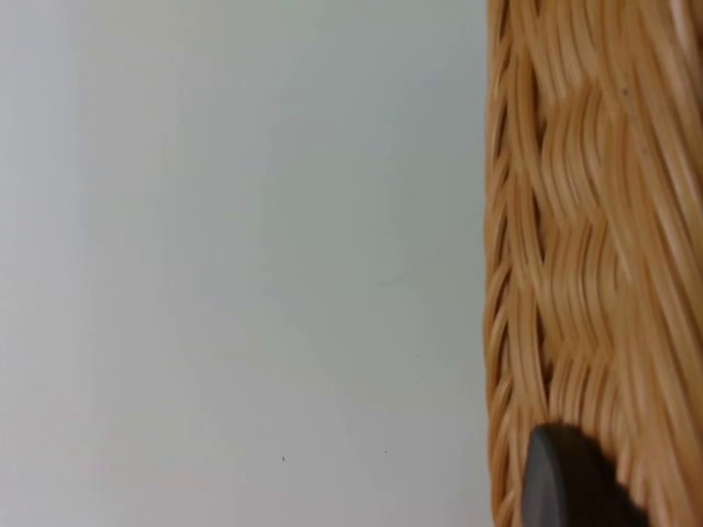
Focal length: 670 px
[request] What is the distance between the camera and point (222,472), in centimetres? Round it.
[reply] 22
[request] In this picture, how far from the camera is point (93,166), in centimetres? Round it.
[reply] 23
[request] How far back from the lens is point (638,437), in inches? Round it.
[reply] 3
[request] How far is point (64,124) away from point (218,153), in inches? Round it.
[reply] 2
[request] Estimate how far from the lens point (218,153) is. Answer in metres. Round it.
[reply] 0.24
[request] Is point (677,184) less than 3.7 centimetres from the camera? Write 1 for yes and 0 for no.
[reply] 0
